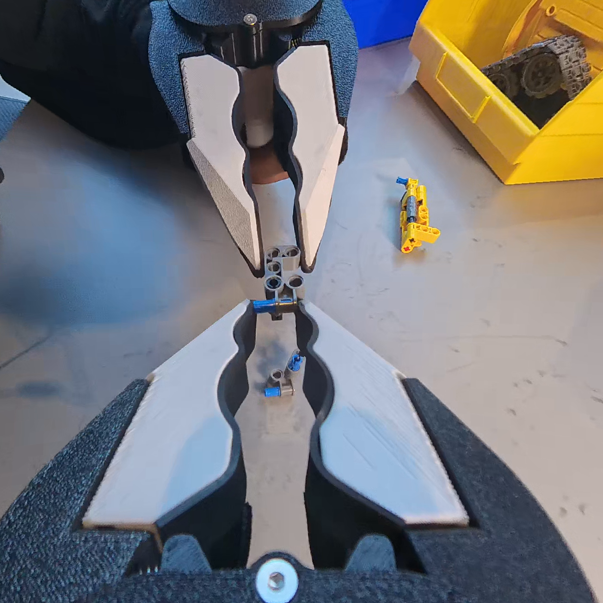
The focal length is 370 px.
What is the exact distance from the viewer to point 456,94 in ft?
1.266

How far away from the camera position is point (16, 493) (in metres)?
0.145

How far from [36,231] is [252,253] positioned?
165mm

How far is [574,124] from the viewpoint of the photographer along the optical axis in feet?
1.046

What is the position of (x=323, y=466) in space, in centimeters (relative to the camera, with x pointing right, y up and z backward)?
(0.4, -3.2, -7.0)

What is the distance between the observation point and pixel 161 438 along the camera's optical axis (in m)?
0.074

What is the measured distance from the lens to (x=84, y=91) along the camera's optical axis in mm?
292

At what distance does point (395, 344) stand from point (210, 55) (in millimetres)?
183

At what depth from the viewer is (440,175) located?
359 mm

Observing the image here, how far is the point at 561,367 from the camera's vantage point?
24.9 centimetres

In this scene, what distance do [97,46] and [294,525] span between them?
0.333 m

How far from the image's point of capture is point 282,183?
1.011 ft

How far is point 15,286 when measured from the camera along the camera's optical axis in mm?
205

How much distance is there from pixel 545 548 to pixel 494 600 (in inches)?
0.55

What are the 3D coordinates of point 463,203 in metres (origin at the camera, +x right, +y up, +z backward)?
(0.137, 0.081, -0.339)

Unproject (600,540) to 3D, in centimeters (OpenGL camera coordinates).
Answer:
(15.0, -12.2, -18.5)
